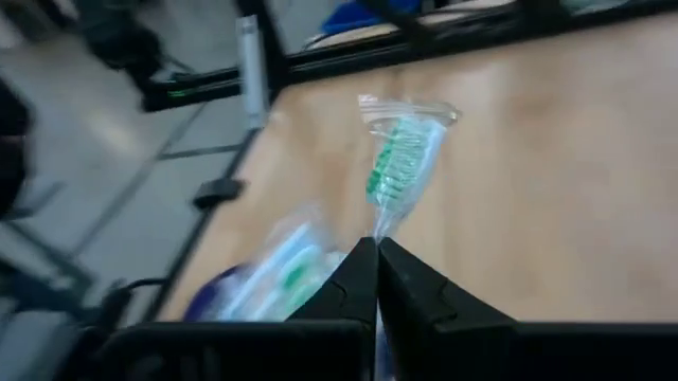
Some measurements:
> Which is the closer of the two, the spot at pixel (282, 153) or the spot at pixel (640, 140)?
spot at pixel (640, 140)
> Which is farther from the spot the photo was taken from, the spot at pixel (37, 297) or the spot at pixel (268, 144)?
spot at pixel (37, 297)
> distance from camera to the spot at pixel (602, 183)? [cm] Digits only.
24.7
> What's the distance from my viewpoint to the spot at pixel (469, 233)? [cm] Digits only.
24.9
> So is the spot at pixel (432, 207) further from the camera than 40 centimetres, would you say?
nope
